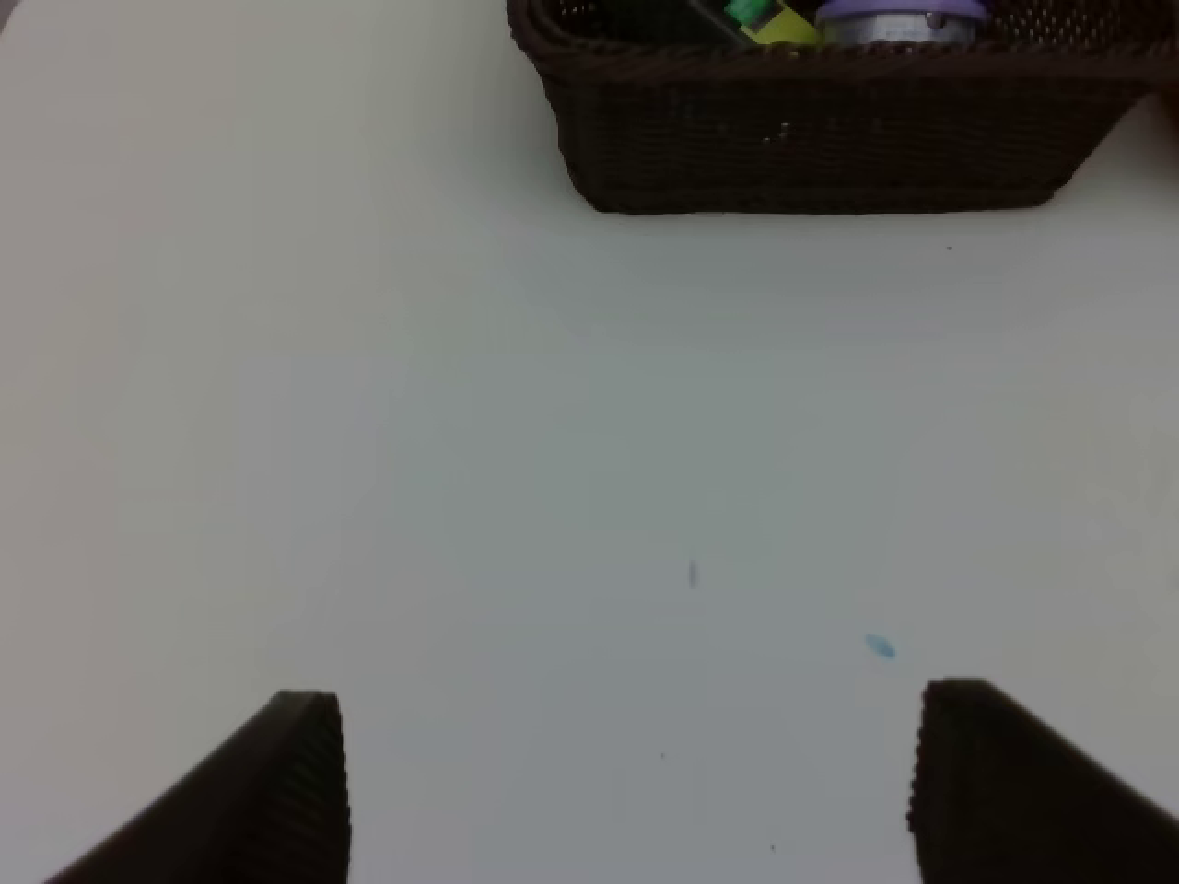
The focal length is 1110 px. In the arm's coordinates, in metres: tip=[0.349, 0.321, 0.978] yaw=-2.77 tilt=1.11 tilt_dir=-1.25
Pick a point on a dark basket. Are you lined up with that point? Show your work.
Dark basket: at (829, 129)
Spot straight below the gripper: below the picture
Offset right in the picture ≈ 0.117 m
Offset up in the picture ≈ 0.367 m
Picture right, in the arm's axes = (cos(yaw), sin(yaw)) = (cos(-2.77), sin(-2.77)) = (-0.932, -0.363)
Picture up, in the arm's axes = (-sin(yaw), cos(yaw)) = (0.363, -0.932)
Move = offset right · picture right + offset up · picture up = 0.117 · (-0.932, -0.363) + 0.367 · (0.363, -0.932) = (0.024, -0.385) m
Target = tip + move = (0.349, 0.321) + (0.024, -0.385) = (0.373, -0.064) m
Length of the move = √(0.024² + (-0.385)²) = 0.386 m
Lined up (within 0.02 m)? 0.386 ≥ 0.02, so no
